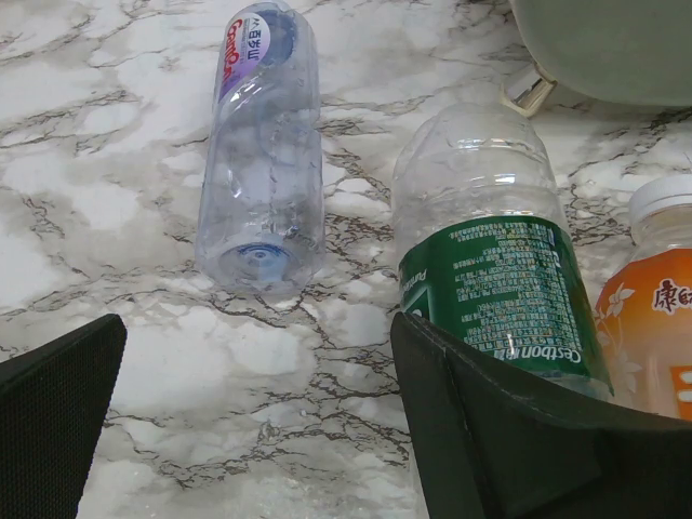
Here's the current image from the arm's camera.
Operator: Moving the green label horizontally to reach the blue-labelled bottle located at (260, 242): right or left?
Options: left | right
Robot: left
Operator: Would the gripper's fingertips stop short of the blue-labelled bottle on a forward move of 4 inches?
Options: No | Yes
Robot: No
